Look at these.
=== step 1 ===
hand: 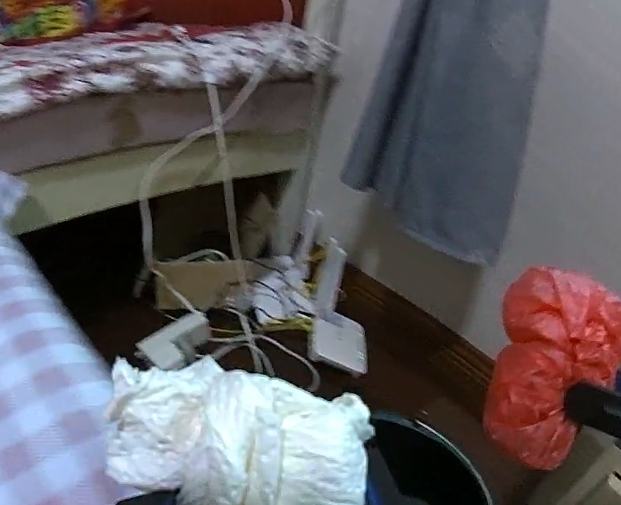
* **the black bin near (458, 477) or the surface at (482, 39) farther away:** surface at (482, 39)
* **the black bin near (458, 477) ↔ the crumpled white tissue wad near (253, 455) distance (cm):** 39.4
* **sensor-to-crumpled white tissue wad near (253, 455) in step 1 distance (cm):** 9.1
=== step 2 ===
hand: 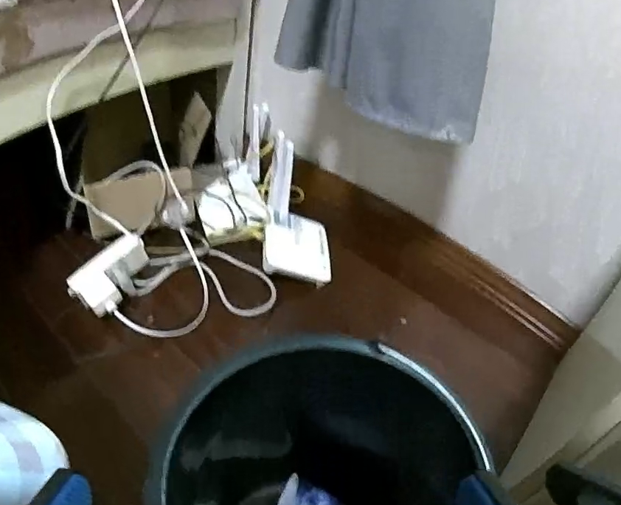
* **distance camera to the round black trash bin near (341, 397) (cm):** 38.2
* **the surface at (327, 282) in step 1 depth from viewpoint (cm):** 93.1
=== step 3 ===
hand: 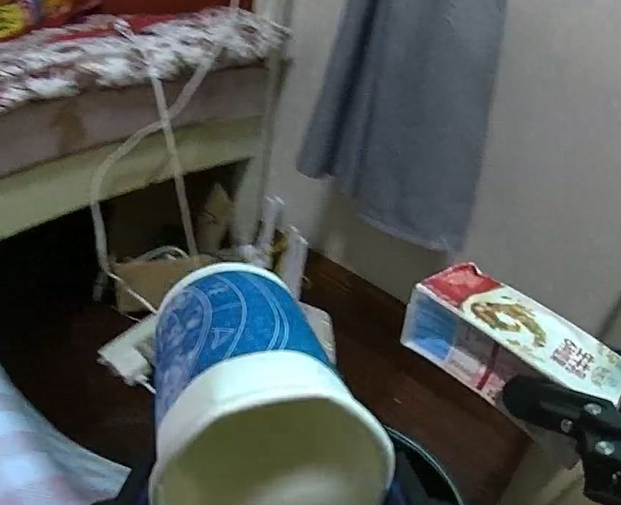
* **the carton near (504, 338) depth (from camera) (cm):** 17.7
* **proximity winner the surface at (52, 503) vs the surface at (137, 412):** surface at (52, 503)
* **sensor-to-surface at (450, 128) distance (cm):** 55.8
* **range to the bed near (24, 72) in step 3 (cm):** 49.3
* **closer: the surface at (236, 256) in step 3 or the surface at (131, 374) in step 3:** surface at (131, 374) in step 3
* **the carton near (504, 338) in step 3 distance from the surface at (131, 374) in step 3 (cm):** 63.9
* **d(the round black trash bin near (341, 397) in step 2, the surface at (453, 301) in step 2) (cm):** 43.8
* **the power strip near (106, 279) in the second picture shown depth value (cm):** 62.4
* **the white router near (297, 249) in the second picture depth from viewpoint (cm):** 74.9
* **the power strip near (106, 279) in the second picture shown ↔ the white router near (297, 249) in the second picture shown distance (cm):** 31.0
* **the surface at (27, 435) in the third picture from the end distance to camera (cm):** 13.4
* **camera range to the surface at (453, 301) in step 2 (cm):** 75.7
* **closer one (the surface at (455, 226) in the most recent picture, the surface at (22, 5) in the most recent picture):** surface at (455, 226) in the most recent picture
